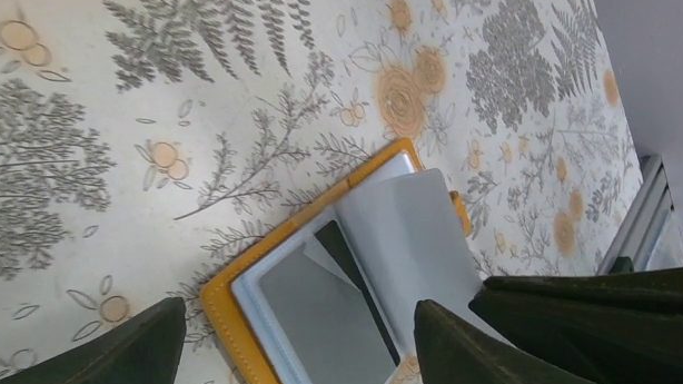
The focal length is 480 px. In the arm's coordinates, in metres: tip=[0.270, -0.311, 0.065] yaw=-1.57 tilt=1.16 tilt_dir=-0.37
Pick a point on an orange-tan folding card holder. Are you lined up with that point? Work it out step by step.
Orange-tan folding card holder: pixel (220, 306)
Where the gripper would land if lowered straight down: (222, 307)
Error right in the picture ≈ -0.001 m
Error up in the picture ≈ 0.000 m
Picture right, in the arm's axes = (cos(yaw), sin(yaw)) = (cos(-1.57), sin(-1.57)) = (0.001, -1.000)
Picture up, in the arm's axes = (-sin(yaw), cos(yaw)) = (1.000, 0.001)
Move = error right × picture right + error up × picture up = -0.001 × (0.001, -1.000) + 0.000 × (1.000, 0.001) = (0.000, 0.001) m
New position = tip + move = (0.270, -0.311) + (0.000, 0.001) = (0.270, -0.310) m
Length of the move = √(0.000² + 0.001²) = 0.001 m
Lined up (within 0.02 m)? 0.001 < 0.02, so yes
